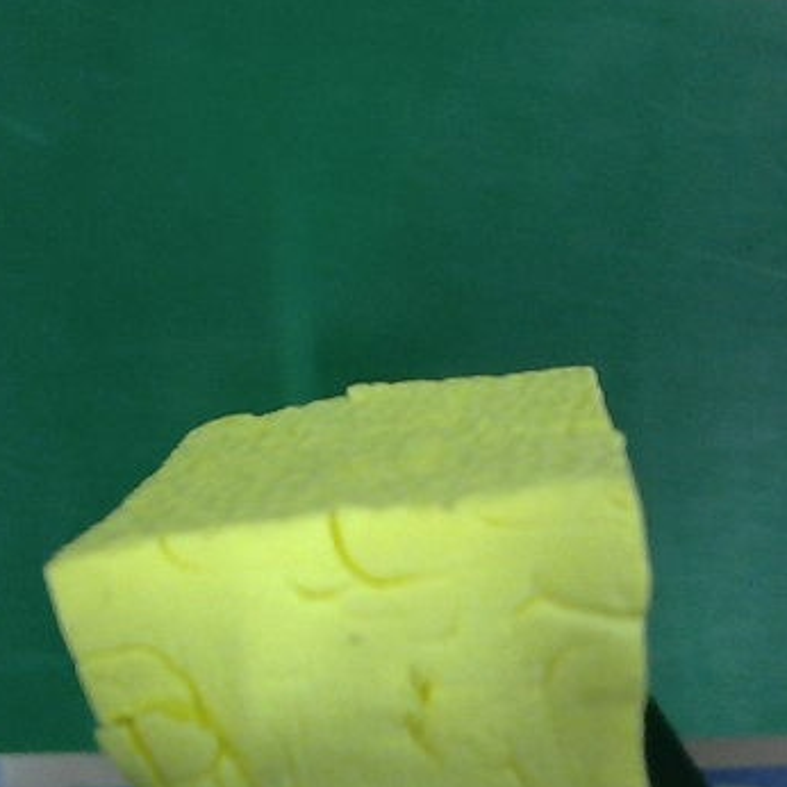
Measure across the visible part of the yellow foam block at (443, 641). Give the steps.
Physical size ≈ 6.0 cm
Opposite edges: (75, 659), (643, 632)
Size in the image = √((643 - 75)² + (659 - 632)²) = 569 px
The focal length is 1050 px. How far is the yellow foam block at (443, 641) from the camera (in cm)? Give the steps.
Depth = focal length · physical size / size in the image = 1050 · 6.0 / 569 = 11.1 cm
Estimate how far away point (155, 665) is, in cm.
11.3
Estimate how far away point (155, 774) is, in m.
0.113
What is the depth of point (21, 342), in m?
0.203
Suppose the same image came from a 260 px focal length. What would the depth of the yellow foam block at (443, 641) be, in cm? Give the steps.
Depth = focal length · physical size / size in the image = 260 · 6.0 / 569 = 2.7 cm
